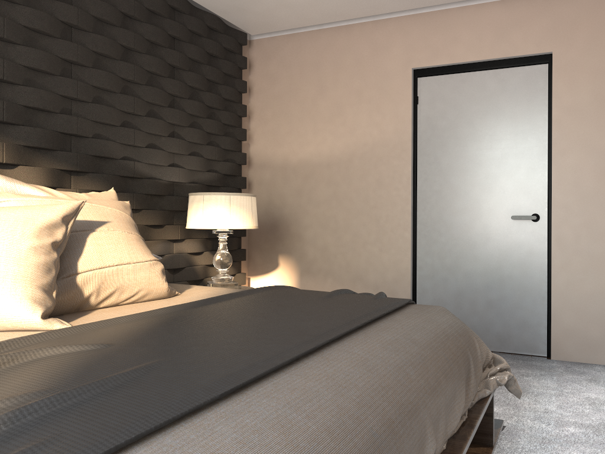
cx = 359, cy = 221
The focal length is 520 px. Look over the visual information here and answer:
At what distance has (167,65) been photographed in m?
3.51

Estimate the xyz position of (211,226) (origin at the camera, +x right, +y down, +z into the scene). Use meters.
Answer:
(-0.92, 0.03, 3.21)

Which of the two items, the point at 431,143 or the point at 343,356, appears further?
the point at 431,143

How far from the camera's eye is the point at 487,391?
1973 mm

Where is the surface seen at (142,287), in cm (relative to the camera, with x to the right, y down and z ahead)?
(-79, 24, 190)

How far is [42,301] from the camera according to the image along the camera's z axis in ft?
4.77

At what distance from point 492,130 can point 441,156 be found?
41 centimetres

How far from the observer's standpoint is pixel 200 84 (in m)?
3.79

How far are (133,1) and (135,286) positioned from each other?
217 cm

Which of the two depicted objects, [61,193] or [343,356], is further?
[61,193]

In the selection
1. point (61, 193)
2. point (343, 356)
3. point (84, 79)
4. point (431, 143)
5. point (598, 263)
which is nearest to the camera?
point (343, 356)

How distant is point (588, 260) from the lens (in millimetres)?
3444

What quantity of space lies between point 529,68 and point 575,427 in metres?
2.39

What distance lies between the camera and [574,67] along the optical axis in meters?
3.48

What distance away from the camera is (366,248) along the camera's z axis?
4076mm

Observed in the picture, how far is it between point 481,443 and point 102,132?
8.62ft

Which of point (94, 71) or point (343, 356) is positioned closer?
point (343, 356)

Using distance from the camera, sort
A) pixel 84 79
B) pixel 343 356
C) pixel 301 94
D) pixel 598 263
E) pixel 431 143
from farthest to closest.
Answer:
pixel 301 94
pixel 431 143
pixel 598 263
pixel 84 79
pixel 343 356

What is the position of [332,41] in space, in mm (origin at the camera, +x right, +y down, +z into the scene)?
(-214, -1458, 4194)

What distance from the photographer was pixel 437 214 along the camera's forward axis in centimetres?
391

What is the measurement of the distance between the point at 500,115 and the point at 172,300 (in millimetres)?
2667

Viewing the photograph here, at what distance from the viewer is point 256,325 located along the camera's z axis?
1.47m

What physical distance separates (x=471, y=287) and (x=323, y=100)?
1885 millimetres
